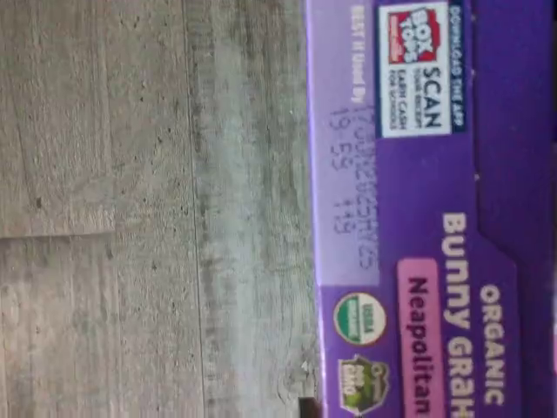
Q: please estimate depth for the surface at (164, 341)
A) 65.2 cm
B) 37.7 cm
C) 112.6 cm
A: B
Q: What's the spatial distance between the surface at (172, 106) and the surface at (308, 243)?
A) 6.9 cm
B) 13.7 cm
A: B
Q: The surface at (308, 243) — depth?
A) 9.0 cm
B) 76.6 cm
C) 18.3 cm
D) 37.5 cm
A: D
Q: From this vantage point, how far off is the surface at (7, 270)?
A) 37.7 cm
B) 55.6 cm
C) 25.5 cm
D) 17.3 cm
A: A
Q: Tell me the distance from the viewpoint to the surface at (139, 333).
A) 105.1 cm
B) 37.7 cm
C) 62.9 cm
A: B
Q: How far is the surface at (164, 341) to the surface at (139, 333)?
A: 1.9 cm.
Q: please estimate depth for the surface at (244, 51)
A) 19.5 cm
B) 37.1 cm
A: B
